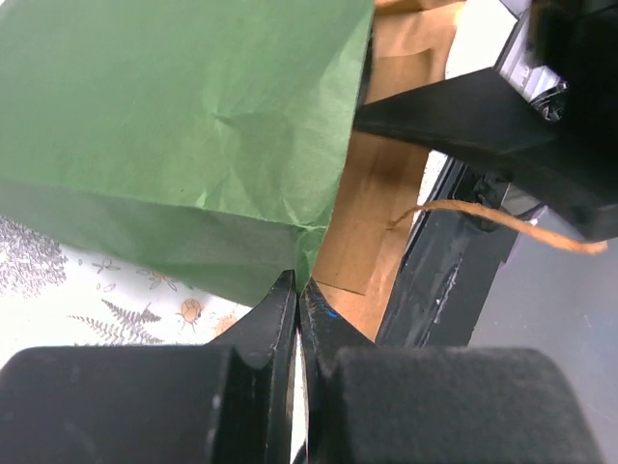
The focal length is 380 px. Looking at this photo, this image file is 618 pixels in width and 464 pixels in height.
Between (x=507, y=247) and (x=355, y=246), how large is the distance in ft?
1.20

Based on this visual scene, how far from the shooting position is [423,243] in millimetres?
435

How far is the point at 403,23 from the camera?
25.1 cm

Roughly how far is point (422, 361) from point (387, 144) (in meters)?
0.20

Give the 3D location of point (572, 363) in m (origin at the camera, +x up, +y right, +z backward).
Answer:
(-0.171, 0.361, -0.498)

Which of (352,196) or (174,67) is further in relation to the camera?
(352,196)

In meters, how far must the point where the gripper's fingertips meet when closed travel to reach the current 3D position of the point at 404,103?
0.10

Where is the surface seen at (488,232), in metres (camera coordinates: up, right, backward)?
(0.004, 0.235, -0.473)

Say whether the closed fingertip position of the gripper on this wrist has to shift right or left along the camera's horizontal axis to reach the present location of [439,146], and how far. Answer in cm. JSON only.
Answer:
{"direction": "right", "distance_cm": 6.3}

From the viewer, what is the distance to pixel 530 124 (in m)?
0.15

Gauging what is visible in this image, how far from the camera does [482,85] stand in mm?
176

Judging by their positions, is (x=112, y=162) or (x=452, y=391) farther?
(x=112, y=162)

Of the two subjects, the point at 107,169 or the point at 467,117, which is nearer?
the point at 107,169

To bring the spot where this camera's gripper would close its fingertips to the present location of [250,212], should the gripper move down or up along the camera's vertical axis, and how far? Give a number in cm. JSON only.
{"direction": "up", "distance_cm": 2.5}

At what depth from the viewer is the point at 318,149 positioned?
4.18 inches

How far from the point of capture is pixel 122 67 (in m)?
0.16

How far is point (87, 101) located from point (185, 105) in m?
0.06

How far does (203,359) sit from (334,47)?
115mm

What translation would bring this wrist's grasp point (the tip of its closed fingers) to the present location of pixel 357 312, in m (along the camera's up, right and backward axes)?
(-0.020, 0.029, -0.039)

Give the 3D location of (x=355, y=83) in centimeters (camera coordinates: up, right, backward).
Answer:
(4.6, 1.6, -11.4)

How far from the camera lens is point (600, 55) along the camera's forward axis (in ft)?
0.40

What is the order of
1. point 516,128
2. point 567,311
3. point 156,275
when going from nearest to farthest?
point 516,128, point 156,275, point 567,311

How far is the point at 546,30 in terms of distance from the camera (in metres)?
0.15

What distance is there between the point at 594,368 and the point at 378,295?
510mm

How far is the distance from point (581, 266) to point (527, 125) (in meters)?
0.50

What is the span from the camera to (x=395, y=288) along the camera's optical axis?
0.41 metres

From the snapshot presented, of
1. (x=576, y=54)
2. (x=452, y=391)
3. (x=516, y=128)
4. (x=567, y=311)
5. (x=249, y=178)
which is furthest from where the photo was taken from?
(x=567, y=311)
